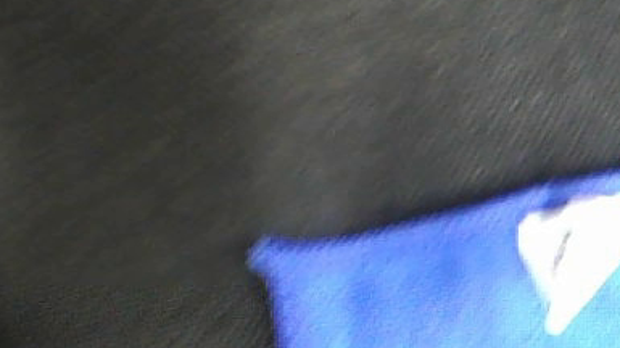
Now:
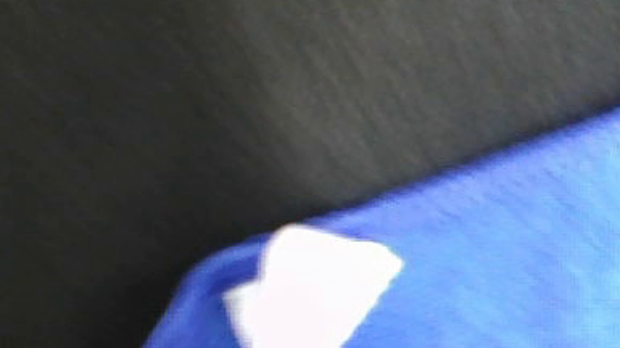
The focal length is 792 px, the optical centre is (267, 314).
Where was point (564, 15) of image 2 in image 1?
out of view
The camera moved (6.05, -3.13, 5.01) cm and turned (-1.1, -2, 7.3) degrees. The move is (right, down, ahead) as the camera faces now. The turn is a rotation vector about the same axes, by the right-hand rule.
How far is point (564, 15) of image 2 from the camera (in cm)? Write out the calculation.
Same point in image 1: out of view, so can't triangulate
Estimated depth ≈ 12.6 cm
